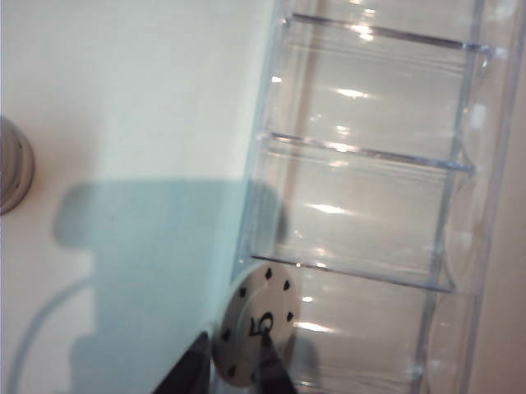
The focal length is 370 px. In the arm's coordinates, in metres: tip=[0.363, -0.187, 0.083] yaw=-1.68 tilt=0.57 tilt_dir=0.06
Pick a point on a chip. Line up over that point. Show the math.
Chip: at (255, 333)
Spot straight below the gripper: (239, 337)
Gap right in the picture ≈ 0.003 m
Gap up in the picture ≈ -0.002 m
Picture right, in the arm's axes = (cos(yaw), sin(yaw)) = (cos(-1.68), sin(-1.68)) = (-0.109, -0.994)
Picture up, in the arm's axes = (-sin(yaw), cos(yaw)) = (0.994, -0.109)
Move = gap right * picture right + gap up * picture up = 0.003 * (-0.109, -0.994) + (-0.002) * (0.994, -0.109) = (-0.002, -0.003) m
Goal = tip + move = (0.363, -0.187) + (-0.002, -0.003) = (0.361, -0.190) m
Length of the move = sqrt((-0.002)^2 + (-0.003)^2) = 0.004 m
Lined up already (within 0.02 m)? 0.004 < 0.02, so yes
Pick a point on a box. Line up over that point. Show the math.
Box: at (369, 205)
Spot straight below the gripper: (239, 337)
Gap right in the picture ≈ 0.041 m
Gap up in the picture ≈ 0.039 m
Picture right, in the arm's axes = (cos(yaw), sin(yaw)) = (cos(-1.68), sin(-1.68)) = (-0.109, -0.994)
Picture up, in the arm's axes = (-sin(yaw), cos(yaw)) = (0.994, -0.109)
Move = gap right * picture right + gap up * picture up = 0.041 * (-0.109, -0.994) + 0.039 * (0.994, -0.109) = (0.034, -0.045) m
Goal = tip + move = (0.363, -0.187) + (0.034, -0.045) = (0.397, -0.232) m
Length of the move = sqrt(0.034^2 + (-0.045)^2) = 0.056 m
Lined up already (within 0.02 m)? 0.056 >= 0.02, so no
